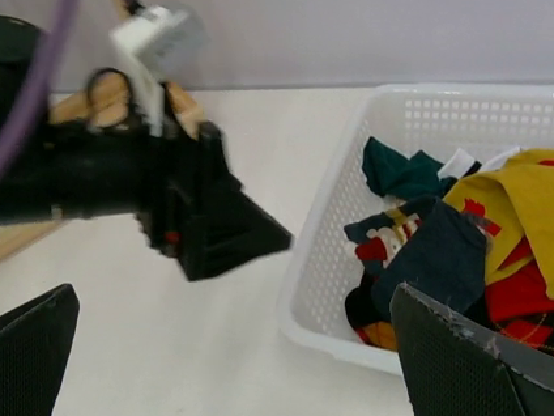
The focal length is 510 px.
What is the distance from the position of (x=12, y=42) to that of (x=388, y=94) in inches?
17.86

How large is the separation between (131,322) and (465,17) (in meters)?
0.595

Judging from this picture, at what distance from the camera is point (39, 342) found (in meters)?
0.117

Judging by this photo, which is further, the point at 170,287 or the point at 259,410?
the point at 170,287

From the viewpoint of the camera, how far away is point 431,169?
590mm

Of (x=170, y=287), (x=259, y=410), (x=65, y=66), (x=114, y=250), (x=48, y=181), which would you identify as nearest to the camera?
(x=48, y=181)

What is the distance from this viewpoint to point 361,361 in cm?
39.9

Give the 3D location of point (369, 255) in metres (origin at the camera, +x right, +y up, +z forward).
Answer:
(0.091, -0.047, 0.513)

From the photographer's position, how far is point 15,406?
0.340 ft

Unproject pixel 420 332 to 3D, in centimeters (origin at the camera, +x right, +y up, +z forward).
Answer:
(3.5, -3.1, 12.9)

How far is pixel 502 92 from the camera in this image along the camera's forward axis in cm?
57.5

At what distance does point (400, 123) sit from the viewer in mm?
633

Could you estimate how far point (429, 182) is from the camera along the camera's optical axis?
22.84 inches

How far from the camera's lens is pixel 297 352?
52.7 centimetres

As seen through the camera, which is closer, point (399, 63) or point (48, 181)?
point (48, 181)

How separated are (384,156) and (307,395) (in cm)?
28.1

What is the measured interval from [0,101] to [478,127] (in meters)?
0.516

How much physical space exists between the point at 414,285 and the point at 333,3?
46.2cm

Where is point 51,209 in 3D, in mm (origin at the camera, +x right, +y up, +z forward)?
(-136, -1, 301)

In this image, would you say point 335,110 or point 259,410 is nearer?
point 259,410

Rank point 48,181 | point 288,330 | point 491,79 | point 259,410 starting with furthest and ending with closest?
point 491,79
point 259,410
point 288,330
point 48,181

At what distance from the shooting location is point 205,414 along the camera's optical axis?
500 millimetres
